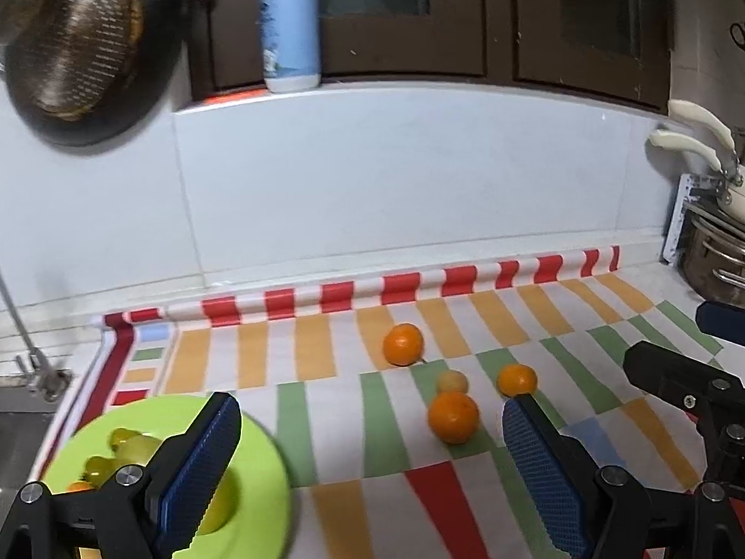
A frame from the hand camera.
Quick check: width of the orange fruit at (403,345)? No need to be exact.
Approx. 37 mm.
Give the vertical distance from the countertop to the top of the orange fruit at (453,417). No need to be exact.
Approx. 34 mm.
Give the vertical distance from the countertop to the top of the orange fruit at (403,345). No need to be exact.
Approx. 36 mm.
